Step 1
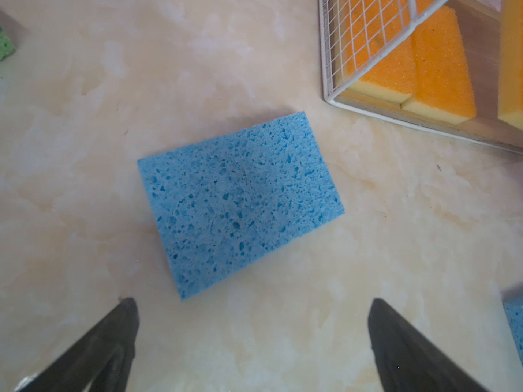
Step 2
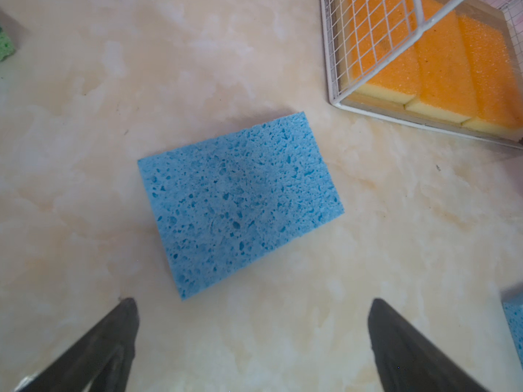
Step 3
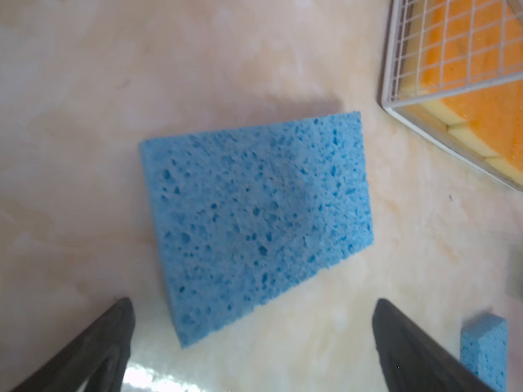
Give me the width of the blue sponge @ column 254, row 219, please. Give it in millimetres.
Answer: 75 mm
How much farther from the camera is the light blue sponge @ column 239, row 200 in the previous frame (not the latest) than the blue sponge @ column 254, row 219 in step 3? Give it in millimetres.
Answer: 42 mm
